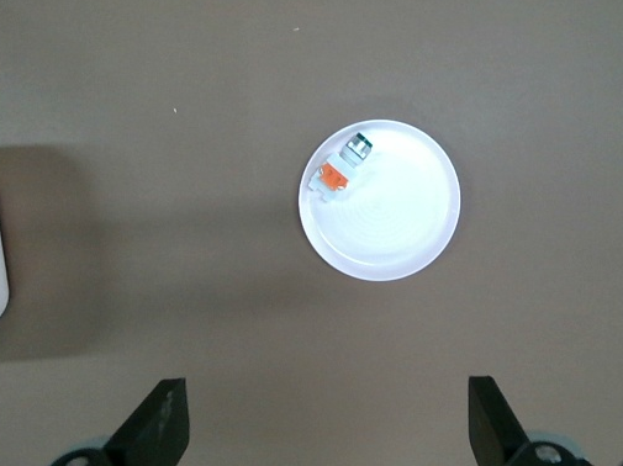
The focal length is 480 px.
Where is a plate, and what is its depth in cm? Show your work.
Location: (390, 222)
Endpoints: (299, 200), (459, 200)
Apparent size = 459 − 299 = 160 px
Real size ≈ 18.5 cm
Distance = focal length × real size / apparent size = 480 × 18.5 / 160 = 55.5 cm
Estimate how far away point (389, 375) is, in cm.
58.6
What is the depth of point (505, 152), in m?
0.558
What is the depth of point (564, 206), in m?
0.566
